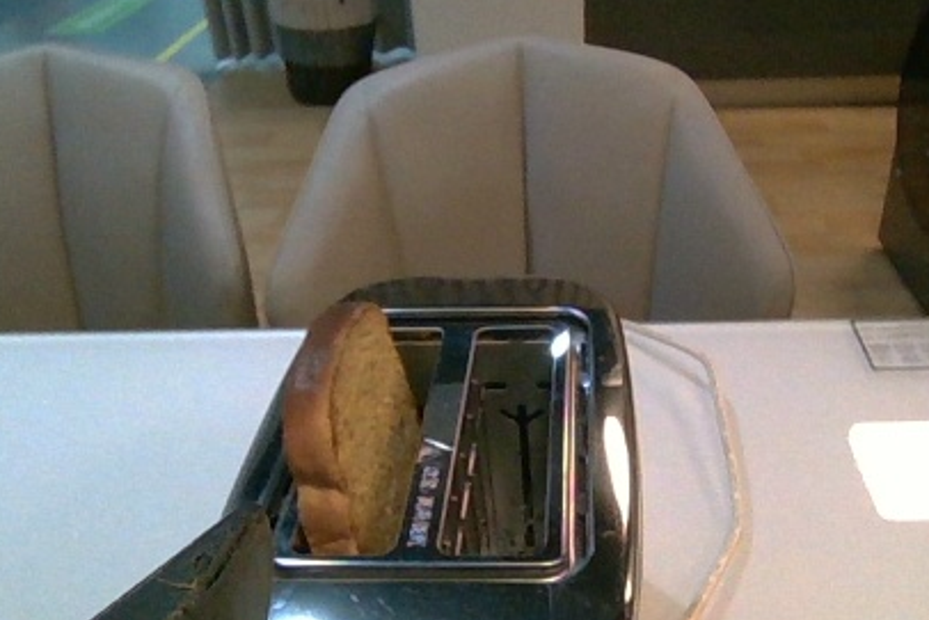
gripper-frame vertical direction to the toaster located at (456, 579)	down
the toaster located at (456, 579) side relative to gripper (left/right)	left
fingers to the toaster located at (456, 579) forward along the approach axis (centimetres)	13.8
